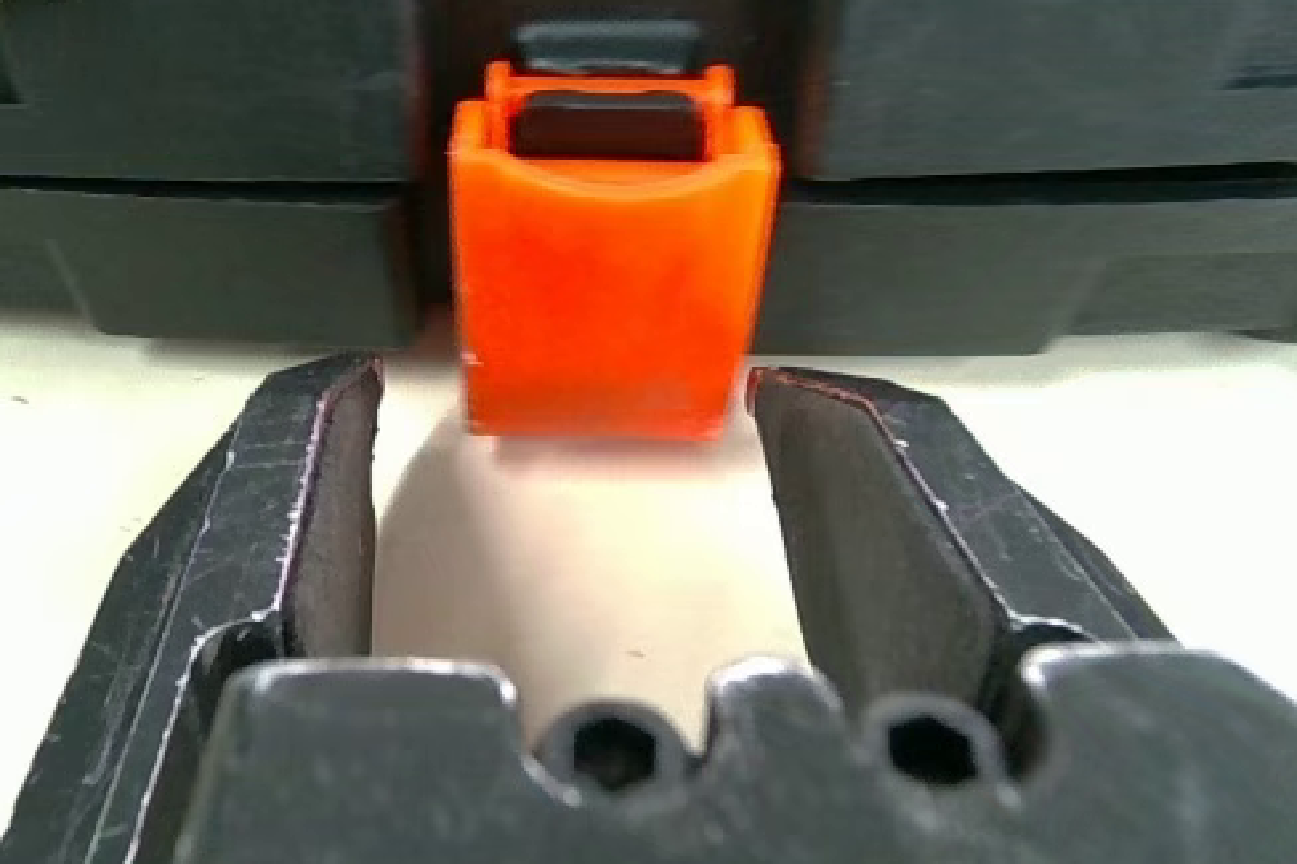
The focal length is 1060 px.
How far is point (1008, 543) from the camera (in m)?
0.067
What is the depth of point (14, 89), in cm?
9.7
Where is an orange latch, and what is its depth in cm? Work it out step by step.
Position in the image: (604, 275)
Opposite edges: (450, 248), (769, 256)
Size in pixels = sqrt((769 - 450)^2 + (256 - 248)^2) = 319 px
Real size: about 2.9 cm
Distance from the camera = focal length * real size / size in pixels = 1060 * 2.9 / 319 = 9.6 cm
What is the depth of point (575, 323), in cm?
9.9
